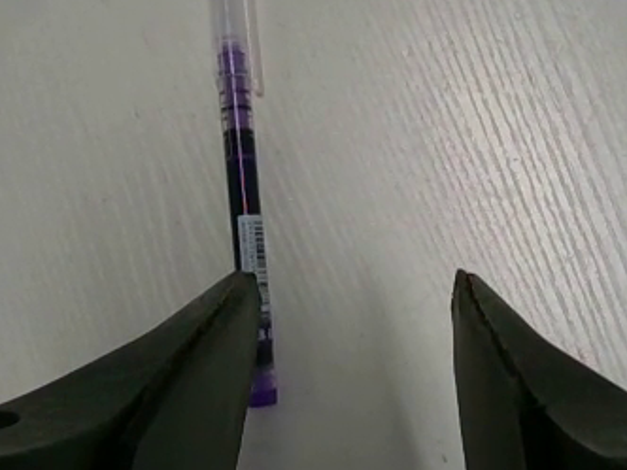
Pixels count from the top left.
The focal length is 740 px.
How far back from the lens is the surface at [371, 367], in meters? The surface at [371, 367] sits about 0.23 meters away.
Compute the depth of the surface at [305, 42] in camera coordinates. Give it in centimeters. Approximately 24 centimeters.
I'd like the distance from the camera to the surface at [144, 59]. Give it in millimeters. It's 245 millimeters away.
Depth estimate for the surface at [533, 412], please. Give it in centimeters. Depth: 8 centimeters.
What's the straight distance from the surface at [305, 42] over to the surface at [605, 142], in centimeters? It comes to 10 centimeters.
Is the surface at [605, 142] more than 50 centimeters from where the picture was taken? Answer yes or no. no
